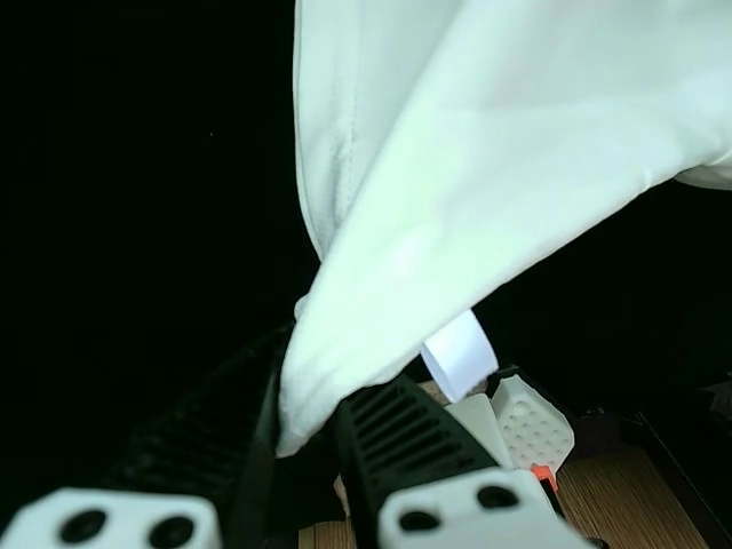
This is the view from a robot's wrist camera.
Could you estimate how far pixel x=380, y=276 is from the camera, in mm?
roughly 121 mm

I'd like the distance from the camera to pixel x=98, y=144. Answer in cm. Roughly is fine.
roughly 21 cm

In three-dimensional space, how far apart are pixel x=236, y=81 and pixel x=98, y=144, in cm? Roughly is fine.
roughly 6 cm

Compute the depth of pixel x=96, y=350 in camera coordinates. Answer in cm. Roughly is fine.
roughly 25 cm

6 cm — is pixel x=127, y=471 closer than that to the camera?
no

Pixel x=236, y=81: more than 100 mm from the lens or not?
yes

